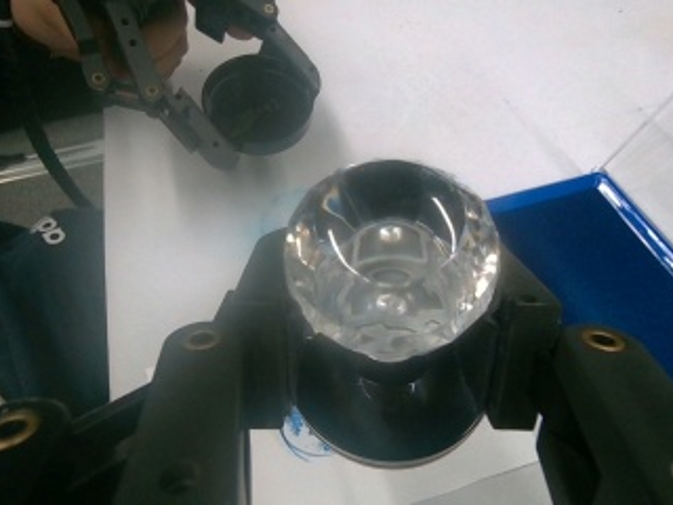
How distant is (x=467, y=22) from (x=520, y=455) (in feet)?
1.062

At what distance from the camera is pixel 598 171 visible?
0.806 ft

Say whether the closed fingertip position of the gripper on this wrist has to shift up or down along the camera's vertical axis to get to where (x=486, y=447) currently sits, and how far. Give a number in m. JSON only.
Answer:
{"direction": "down", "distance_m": 0.071}

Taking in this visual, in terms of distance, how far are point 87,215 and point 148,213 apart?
0.071 metres

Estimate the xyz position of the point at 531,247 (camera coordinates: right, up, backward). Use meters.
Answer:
(0.095, 0.003, -0.222)

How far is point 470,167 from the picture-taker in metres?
0.272

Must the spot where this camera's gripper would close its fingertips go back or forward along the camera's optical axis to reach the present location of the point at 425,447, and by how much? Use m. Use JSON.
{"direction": "back", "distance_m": 0.028}

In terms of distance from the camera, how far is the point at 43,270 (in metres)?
0.270

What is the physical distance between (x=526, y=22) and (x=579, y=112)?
0.367 ft

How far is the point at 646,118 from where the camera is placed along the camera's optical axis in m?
0.296

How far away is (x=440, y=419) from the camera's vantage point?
0.275 feet

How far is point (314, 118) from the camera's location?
0.299 m

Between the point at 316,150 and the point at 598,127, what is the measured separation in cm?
18.2

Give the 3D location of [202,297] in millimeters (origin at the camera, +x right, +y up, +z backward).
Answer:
(-65, -22, -223)

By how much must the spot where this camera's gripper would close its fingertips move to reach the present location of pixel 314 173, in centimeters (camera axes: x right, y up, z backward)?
(-2.2, 5.3, -15.7)

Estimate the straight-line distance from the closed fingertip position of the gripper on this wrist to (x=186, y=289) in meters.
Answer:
0.141

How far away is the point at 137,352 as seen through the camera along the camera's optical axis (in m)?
0.207

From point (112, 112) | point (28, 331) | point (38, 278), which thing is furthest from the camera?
point (112, 112)

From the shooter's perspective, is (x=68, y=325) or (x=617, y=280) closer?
(x=617, y=280)

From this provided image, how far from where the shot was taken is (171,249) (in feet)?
0.787

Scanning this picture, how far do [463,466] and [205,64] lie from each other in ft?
1.016

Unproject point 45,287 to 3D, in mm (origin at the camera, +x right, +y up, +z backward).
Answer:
(-168, -20, -262)

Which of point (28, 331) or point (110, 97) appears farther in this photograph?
point (28, 331)

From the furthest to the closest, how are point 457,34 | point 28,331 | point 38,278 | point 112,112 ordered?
point 457,34 → point 112,112 → point 38,278 → point 28,331

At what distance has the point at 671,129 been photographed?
291 millimetres

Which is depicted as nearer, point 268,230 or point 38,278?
point 268,230

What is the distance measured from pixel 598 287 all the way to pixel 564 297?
0.018m
